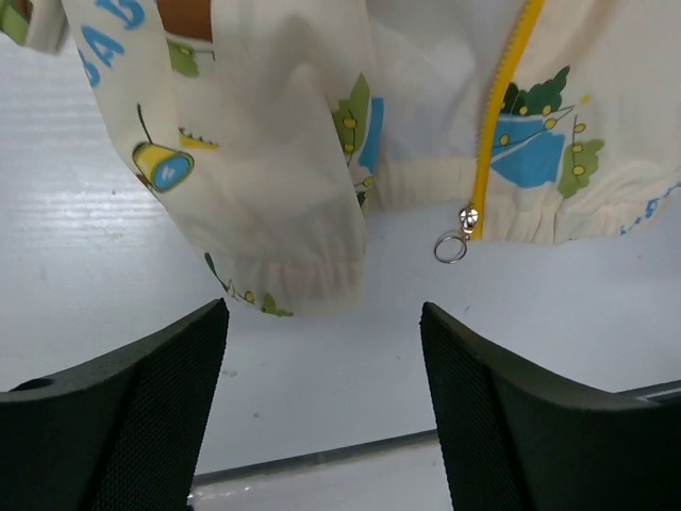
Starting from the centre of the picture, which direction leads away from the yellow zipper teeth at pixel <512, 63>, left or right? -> left
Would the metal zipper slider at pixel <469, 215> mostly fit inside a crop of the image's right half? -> yes
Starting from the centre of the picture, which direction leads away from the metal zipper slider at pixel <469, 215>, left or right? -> left
